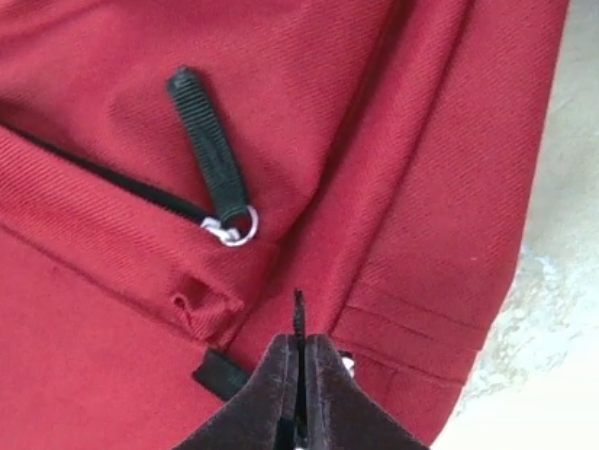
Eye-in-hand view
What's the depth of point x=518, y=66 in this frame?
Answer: Approximately 202 mm.
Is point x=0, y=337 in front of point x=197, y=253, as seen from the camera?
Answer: No.
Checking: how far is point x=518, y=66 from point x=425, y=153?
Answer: Approximately 40 mm.
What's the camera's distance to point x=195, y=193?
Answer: Approximately 222 mm.
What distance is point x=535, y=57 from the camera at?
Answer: Approximately 202 mm.
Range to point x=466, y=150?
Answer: Approximately 203 mm.
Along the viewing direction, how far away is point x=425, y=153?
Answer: Approximately 205 mm.
